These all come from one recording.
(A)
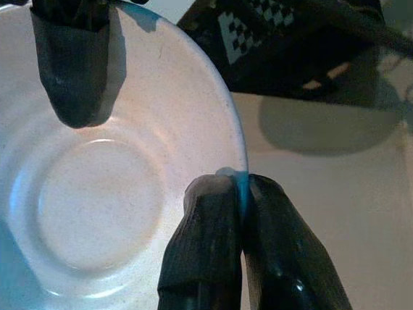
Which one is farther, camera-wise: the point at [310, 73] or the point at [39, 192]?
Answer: the point at [310, 73]
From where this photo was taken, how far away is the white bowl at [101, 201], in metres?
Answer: 0.139 meters
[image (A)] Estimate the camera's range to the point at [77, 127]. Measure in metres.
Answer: 0.138 meters
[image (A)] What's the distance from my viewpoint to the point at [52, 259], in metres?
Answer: 0.140 meters
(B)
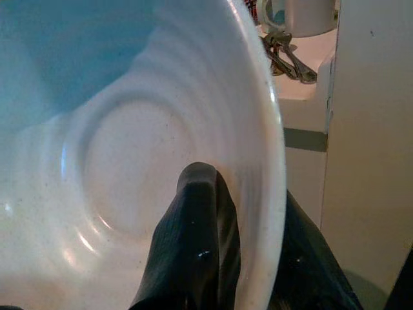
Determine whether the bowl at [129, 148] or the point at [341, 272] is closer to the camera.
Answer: the point at [341, 272]
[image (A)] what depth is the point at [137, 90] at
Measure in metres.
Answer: 0.134 meters
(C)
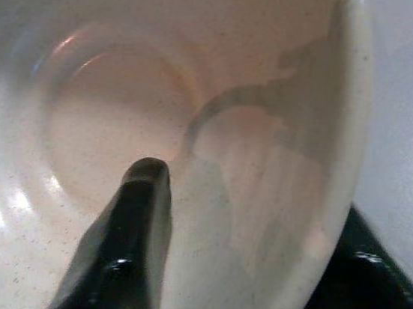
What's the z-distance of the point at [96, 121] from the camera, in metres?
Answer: 0.121 meters
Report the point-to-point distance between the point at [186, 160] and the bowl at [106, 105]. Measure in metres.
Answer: 0.041 meters
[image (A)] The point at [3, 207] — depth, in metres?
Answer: 0.141 meters
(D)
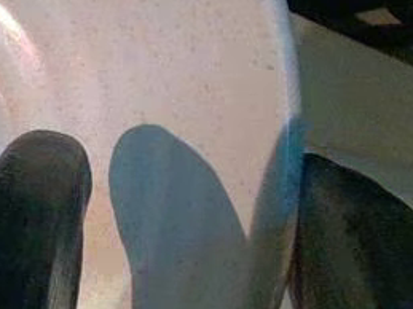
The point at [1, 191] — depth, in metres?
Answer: 0.076 meters
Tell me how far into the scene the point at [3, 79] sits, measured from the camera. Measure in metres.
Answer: 0.135 meters
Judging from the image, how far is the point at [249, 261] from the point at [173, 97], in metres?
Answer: 0.038 meters
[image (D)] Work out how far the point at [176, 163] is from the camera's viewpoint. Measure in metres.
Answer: 0.119 meters
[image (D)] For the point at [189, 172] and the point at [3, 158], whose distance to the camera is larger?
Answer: the point at [189, 172]
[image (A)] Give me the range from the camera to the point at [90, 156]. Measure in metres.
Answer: 0.143 meters
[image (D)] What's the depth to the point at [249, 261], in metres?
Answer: 0.096 meters
